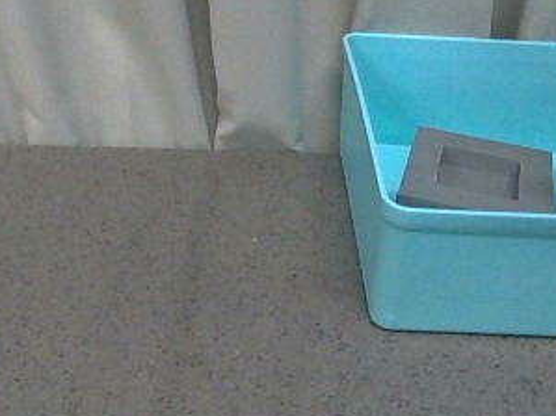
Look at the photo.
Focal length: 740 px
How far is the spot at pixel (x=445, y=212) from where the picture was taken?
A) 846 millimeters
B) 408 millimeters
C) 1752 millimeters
B)

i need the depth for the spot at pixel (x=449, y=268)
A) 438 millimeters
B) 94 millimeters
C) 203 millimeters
A)

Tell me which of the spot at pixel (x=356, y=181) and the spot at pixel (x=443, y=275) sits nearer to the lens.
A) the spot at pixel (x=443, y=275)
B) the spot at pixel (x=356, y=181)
A)

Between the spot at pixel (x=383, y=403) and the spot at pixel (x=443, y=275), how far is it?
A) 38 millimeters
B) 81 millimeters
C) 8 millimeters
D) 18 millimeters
B)

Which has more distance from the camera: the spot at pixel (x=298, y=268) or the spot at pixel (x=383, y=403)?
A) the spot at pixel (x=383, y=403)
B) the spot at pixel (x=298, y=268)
B)

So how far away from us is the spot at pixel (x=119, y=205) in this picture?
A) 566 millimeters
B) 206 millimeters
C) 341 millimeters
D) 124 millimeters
A)

